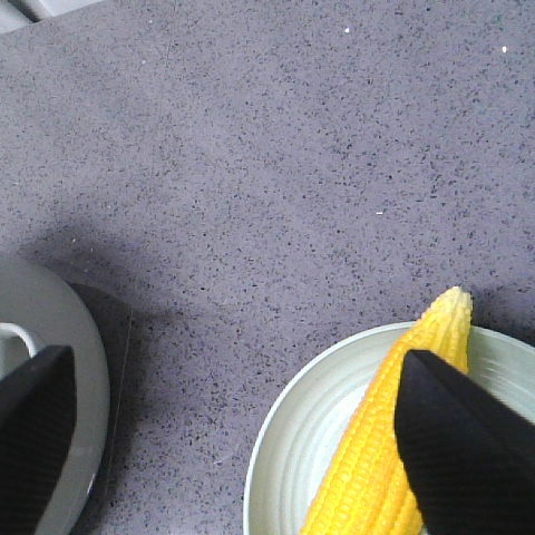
the corn seen at column 363, row 498 sideways correction: 2 in right
the light green plate distance along gripper axis: 6 in
left-right and up-down from the tool axis to the light green plate: 2 in right, then 5 in down
the corn seen at column 363, row 498 offset from the fingertips along pointing direction: 4 in
